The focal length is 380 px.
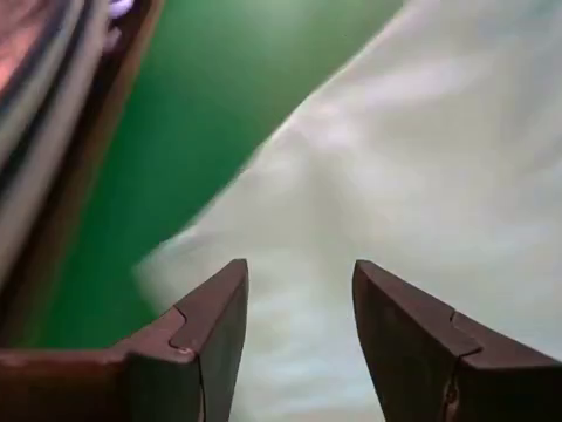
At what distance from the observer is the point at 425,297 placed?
84 millimetres

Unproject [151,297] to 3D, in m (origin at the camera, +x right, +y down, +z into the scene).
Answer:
(-0.094, 0.062, 0.267)

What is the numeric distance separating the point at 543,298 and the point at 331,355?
0.12m

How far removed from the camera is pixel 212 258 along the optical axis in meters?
0.27

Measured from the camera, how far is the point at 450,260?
0.24 metres

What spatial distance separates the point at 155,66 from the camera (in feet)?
1.24

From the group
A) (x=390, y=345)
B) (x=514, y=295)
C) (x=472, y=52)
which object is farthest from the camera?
(x=472, y=52)

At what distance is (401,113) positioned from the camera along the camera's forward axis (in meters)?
0.30

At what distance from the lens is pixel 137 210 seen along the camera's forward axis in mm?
304

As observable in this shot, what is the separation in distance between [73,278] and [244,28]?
281 mm

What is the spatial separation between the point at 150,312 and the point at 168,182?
107mm

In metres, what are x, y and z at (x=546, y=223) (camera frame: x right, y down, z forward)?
(0.160, 0.008, 0.239)

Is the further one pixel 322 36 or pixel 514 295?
pixel 322 36

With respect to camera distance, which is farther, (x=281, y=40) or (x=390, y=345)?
(x=281, y=40)

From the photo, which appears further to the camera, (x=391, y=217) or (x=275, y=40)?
(x=275, y=40)

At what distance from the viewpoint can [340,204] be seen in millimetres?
271

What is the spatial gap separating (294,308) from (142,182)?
0.557ft

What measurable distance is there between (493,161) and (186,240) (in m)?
0.22

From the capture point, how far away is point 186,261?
0.27 meters

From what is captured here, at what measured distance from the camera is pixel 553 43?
297 millimetres

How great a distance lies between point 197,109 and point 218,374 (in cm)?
30.3

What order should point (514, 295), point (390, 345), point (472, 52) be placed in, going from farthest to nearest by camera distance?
1. point (472, 52)
2. point (514, 295)
3. point (390, 345)

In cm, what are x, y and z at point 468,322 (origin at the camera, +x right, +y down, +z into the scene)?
(3.5, 2.1, 7.2)
